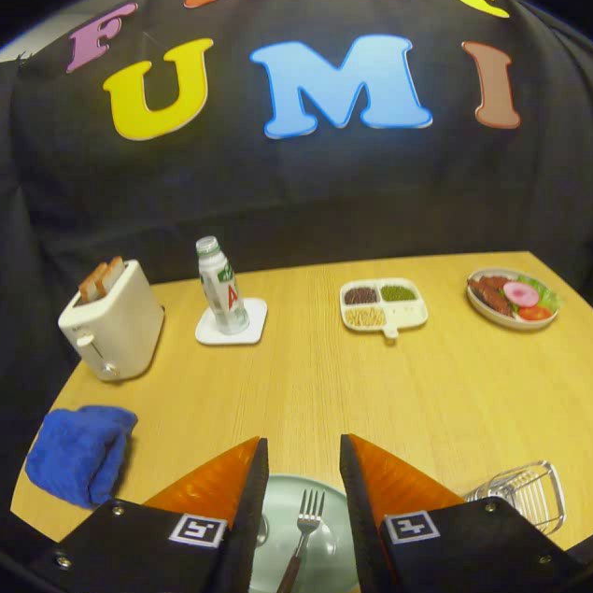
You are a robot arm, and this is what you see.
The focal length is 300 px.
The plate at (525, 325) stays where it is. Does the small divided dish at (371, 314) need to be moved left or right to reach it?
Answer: right
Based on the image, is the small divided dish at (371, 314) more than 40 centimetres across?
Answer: no
